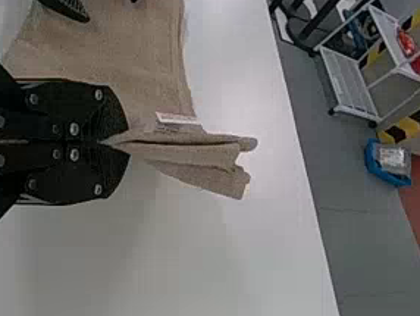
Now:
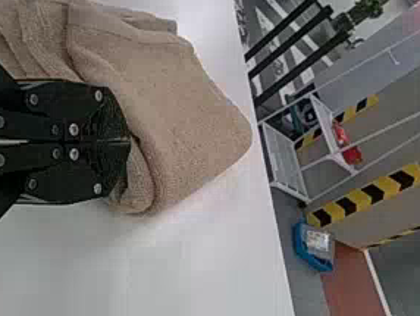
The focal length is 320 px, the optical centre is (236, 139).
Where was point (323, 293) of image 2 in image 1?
[402, 206]
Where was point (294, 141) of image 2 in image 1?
[358, 60]
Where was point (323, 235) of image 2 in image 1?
[398, 152]
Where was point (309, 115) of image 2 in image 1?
[371, 28]
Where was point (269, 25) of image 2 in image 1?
out of view
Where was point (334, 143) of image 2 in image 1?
[400, 54]
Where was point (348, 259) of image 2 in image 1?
out of view
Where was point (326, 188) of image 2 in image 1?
[397, 104]
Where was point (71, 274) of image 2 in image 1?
[132, 204]
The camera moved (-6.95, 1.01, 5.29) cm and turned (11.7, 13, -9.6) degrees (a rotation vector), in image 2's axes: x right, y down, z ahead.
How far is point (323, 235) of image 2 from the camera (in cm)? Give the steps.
Same point in image 1: (398, 152)
Lens distortion: small
With the camera's turn undone = (398, 152) rotated by (-11.7, -13, 9.6) degrees = (310, 235)
Disparity in x = 310 - 323 = -13 px
Pixels from centre = 310 - 236 = 74 px
Depth = (focal length × move right - pixels from centre × move ahead) / disparity = (320 × (-6.95) - 74 × 5.29) / (-13) = (-2224 - 391.46) / (-13) = -2615.46 / (-13) = 201.2 cm
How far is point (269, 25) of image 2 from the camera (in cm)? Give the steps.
Same point in image 1: out of view, so can't triangulate
Depth by eye ≈ 447.1 cm
